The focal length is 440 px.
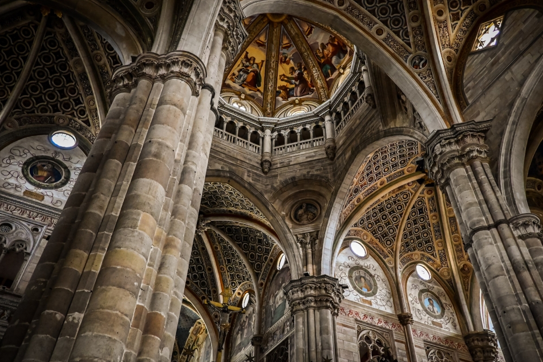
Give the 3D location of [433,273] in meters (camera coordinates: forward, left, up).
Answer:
(17.86, -6.63, -3.76)

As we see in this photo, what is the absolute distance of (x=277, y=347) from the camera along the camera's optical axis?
14.9 meters

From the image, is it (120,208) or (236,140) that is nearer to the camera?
(120,208)

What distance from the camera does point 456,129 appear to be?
990 centimetres

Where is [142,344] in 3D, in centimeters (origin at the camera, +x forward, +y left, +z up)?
(456, 131, -167)

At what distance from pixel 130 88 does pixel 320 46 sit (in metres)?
13.1

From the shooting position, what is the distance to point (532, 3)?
33.7ft

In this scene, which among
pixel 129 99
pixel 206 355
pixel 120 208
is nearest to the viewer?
pixel 120 208

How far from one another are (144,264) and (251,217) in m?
12.2

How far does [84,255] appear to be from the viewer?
4.80 meters

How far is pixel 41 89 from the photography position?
43.6 feet

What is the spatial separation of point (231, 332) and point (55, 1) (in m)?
14.2

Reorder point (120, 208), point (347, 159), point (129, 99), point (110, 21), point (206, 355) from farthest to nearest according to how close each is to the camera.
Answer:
point (206, 355) → point (347, 159) → point (110, 21) → point (129, 99) → point (120, 208)

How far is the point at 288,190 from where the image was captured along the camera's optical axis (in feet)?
53.8

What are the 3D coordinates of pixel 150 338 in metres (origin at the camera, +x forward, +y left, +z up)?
(4.60, 1.25, -1.63)

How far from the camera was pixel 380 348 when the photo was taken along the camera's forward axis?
47.8 ft

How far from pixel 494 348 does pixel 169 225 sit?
49.5ft

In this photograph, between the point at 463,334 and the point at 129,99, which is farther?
the point at 463,334

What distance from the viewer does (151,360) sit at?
447 centimetres

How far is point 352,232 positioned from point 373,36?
7.81 metres

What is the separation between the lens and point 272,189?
1630 cm

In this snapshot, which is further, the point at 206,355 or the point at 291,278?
the point at 206,355

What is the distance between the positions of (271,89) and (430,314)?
11309 mm
